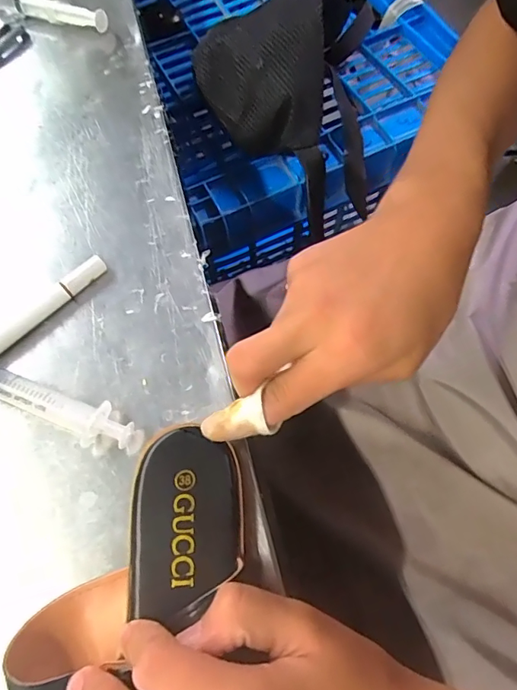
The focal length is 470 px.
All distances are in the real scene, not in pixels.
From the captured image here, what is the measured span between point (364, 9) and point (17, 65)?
0.375 meters

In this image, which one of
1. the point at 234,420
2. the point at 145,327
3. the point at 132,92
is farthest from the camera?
the point at 132,92

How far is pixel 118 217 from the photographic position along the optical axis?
346 mm

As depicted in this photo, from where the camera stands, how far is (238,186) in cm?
49.7

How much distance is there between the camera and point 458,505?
332 millimetres

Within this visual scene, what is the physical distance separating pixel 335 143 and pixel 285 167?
0.192 ft

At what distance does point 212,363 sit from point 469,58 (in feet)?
0.921

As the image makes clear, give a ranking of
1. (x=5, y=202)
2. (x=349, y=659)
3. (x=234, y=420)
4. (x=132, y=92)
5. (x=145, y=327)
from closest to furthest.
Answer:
(x=349, y=659), (x=234, y=420), (x=145, y=327), (x=5, y=202), (x=132, y=92)

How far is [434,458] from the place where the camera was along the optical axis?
1.115 feet

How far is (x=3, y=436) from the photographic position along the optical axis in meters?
0.278

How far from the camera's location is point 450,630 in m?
0.310

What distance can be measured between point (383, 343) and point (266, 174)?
338 millimetres

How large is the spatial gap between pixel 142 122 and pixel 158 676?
1.239ft

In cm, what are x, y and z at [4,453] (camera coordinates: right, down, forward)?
(-14.7, 6.3, 27.4)

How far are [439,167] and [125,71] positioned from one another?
0.297 metres

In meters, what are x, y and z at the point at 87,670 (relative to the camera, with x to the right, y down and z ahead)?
(-0.076, 0.144, 0.207)

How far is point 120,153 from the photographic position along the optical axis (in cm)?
37.2

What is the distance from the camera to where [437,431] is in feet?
1.191

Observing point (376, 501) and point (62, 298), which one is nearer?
point (62, 298)

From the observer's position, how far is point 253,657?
0.621 feet

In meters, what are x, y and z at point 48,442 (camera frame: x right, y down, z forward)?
(-0.122, 0.057, 0.276)

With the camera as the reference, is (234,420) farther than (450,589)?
No

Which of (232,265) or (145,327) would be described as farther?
(232,265)
